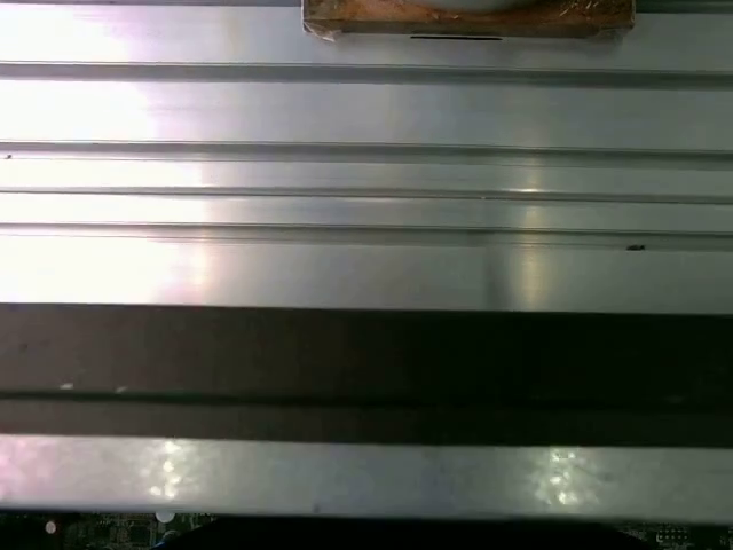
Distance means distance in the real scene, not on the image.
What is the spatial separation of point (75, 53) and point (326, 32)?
0.126 m

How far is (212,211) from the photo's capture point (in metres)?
0.223

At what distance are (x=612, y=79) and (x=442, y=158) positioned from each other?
93mm

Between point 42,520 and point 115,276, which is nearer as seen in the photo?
point 42,520

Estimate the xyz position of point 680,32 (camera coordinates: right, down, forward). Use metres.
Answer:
(0.158, -0.123, 0.224)

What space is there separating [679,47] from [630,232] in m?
0.095

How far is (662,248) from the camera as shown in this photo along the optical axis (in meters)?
0.227

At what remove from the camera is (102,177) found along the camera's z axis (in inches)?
8.70

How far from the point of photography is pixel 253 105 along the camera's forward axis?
0.222 meters

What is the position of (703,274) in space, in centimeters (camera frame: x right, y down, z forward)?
(17.1, -0.3, 22.6)

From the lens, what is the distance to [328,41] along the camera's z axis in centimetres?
22.3

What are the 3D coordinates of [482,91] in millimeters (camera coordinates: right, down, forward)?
(58, -93, 223)

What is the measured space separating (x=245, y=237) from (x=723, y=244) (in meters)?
0.240

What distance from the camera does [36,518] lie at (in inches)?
7.24

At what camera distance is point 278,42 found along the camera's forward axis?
22.4 cm

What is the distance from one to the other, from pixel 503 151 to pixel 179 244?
0.167 meters

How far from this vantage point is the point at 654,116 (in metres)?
0.223

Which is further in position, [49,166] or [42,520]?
[49,166]

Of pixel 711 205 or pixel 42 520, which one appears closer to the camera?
pixel 42 520

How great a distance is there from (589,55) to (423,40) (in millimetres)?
83

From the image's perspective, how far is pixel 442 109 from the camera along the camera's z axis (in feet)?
0.728
